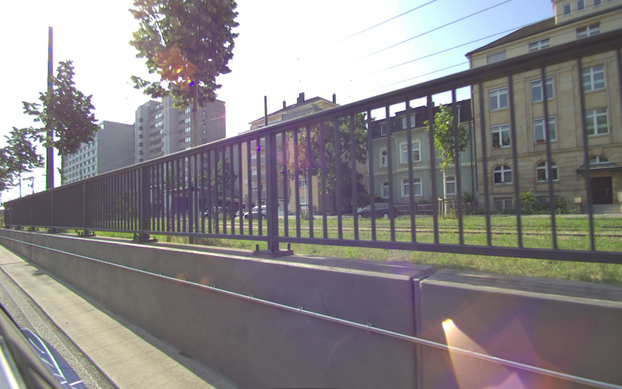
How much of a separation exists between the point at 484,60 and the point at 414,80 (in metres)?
0.34

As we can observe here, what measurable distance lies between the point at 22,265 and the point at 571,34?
1004 centimetres

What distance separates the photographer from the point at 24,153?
19335mm

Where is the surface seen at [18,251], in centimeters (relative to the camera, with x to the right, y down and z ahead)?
(-804, 157, 905)

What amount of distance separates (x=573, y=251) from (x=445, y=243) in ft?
5.27

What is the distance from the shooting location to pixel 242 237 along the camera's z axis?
7.64m

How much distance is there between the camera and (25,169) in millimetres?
19516

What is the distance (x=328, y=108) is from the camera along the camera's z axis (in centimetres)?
210

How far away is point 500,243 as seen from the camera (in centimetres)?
503

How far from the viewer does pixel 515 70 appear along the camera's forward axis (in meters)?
1.48

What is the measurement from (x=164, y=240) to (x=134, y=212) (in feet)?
11.6

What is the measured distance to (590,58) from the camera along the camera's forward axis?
1.33 meters

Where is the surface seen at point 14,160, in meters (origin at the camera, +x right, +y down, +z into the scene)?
(-17.40, -1.92, 19.27)

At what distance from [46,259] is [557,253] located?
8.98 metres

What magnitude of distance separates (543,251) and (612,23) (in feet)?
11.8

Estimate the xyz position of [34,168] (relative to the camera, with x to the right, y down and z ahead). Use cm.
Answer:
(-1672, -149, 1989)

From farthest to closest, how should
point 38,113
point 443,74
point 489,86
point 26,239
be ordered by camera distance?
point 38,113
point 26,239
point 443,74
point 489,86

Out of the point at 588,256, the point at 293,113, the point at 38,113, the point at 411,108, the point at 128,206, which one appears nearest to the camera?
the point at 411,108

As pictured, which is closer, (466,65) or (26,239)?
(466,65)

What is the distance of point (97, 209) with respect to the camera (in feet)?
17.5

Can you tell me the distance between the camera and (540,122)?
30.0m

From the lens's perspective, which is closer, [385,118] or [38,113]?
[385,118]

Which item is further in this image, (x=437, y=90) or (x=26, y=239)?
(x=26, y=239)
